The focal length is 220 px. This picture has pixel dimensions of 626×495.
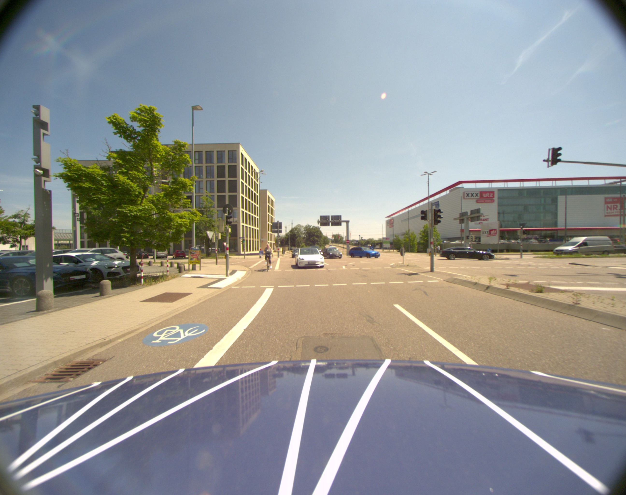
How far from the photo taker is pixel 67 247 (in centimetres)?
6979

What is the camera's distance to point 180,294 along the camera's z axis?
7.56m

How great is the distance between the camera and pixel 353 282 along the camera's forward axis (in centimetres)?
941

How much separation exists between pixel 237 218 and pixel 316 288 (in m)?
48.6

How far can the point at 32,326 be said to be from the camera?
14.9 ft

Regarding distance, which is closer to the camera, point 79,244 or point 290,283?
point 290,283

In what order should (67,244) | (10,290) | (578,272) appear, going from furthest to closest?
(67,244) > (578,272) > (10,290)

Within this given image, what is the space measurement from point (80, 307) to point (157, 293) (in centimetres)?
188

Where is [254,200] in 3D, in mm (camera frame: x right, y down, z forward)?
(-17137, -14155, 62994)

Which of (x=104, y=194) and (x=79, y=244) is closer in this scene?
(x=104, y=194)

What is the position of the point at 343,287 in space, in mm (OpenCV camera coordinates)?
(1121, 1439, 8338)

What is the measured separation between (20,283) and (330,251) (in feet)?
78.3

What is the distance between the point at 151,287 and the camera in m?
8.40

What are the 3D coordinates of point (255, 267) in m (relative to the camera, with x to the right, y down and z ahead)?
(-4.88, 1.45, 18.25)

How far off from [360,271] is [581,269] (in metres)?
14.1

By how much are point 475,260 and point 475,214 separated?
1146 cm

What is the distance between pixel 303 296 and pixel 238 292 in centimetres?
251

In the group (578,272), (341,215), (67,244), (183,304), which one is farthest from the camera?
(67,244)

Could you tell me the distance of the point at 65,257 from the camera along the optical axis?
10.1 m

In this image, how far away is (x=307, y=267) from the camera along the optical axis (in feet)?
48.2

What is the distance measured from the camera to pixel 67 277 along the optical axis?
26.0 feet

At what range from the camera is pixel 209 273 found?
13.1 metres

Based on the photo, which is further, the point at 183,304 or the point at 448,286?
the point at 448,286
